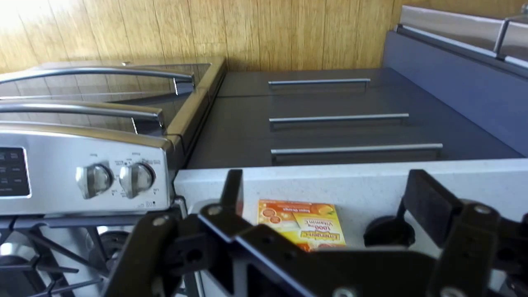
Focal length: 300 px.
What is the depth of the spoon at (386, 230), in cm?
52.5
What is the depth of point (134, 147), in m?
0.49
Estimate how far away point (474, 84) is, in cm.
74.1
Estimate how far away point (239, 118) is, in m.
0.80
